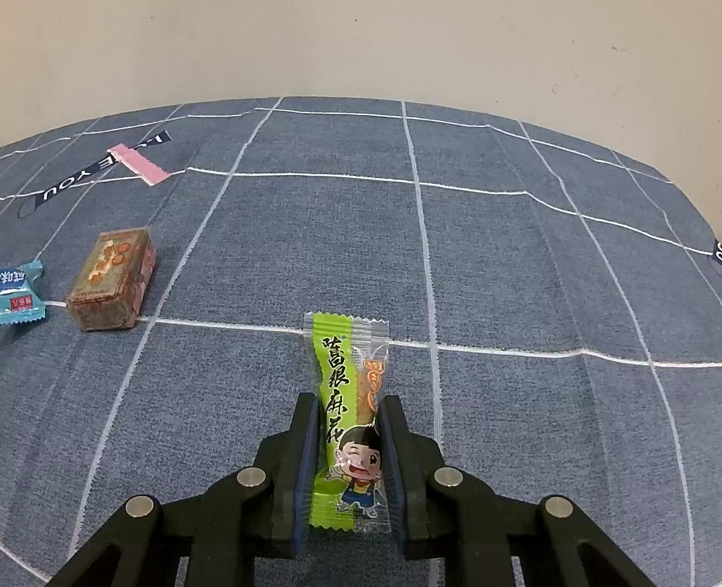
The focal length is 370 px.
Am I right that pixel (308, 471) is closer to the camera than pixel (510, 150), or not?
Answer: yes
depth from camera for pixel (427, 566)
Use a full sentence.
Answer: Pixel (427, 566) sits 9.0 cm from the camera.
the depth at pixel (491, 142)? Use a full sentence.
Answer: Looking through the camera, pixel (491, 142) is about 29.3 cm away.
